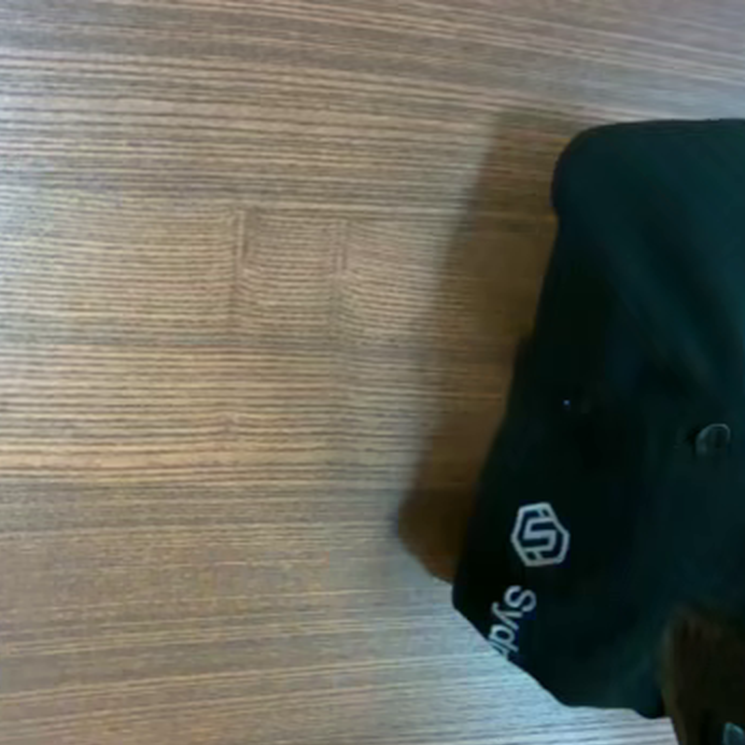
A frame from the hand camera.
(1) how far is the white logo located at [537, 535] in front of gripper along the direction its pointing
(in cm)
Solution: 13.0 centimeters
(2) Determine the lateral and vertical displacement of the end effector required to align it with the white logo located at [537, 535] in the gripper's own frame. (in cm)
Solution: 7.4 centimeters to the right, then 8.4 centimeters down
